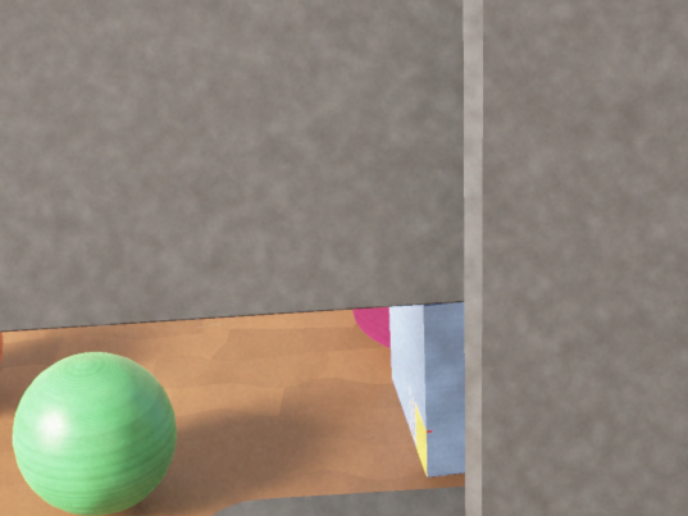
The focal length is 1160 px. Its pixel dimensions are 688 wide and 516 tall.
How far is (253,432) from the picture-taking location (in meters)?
0.452

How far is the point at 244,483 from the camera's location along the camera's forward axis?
42.3 centimetres

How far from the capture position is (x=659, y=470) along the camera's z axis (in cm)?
26.0

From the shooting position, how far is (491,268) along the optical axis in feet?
0.773

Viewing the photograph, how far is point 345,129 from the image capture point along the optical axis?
24.9cm

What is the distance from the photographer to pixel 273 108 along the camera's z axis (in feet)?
0.807

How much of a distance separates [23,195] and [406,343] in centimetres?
20.9

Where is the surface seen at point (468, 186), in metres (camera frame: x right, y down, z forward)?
(0.026, -0.015, 0.248)

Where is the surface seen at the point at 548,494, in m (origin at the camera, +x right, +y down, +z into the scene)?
(0.046, 0.053, 0.261)

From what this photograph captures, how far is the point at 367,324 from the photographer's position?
0.513 m

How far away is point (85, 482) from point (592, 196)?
21.8 cm

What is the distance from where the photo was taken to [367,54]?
242 millimetres

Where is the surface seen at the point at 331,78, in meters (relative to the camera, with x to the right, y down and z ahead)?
(-0.003, -0.038, 0.244)

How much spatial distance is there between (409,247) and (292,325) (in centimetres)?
26.8

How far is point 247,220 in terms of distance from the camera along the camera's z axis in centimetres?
25.7
